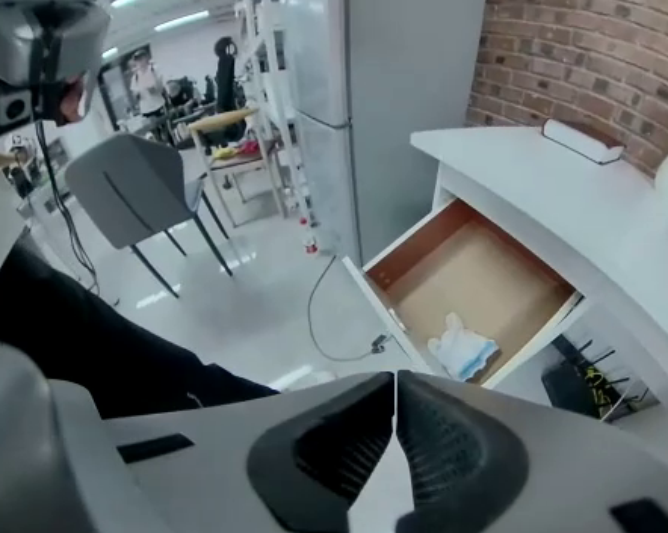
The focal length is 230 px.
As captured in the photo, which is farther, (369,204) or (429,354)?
(369,204)

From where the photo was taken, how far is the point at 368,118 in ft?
1.995

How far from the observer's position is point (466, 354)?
35.4cm

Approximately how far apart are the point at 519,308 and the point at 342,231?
2.440 ft

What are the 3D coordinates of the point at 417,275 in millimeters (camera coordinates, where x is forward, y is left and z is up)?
(487, -185, -22)

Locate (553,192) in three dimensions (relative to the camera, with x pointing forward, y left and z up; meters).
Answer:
(0.199, -0.276, 0.096)

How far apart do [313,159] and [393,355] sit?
86.9cm

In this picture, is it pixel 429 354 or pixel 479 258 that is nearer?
pixel 429 354

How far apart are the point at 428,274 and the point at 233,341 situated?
90.1 centimetres

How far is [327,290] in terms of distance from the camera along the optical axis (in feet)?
3.641

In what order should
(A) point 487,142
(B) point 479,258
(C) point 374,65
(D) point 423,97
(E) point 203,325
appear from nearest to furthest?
(A) point 487,142 → (B) point 479,258 → (C) point 374,65 → (D) point 423,97 → (E) point 203,325

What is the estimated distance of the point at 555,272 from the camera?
310mm

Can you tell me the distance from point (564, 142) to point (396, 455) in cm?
101.1

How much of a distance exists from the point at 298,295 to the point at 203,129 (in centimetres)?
98.0

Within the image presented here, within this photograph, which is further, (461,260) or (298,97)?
(298,97)

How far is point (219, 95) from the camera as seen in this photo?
167.3cm

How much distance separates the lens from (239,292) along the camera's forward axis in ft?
3.883

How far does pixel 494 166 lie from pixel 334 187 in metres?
0.626

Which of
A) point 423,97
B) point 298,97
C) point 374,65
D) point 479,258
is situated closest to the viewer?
point 479,258

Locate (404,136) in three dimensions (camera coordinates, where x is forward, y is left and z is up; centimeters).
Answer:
(69.1, -22.4, 44.9)

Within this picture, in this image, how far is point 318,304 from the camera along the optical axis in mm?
1070

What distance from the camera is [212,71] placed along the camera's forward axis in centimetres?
273.5

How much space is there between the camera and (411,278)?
1.613 feet
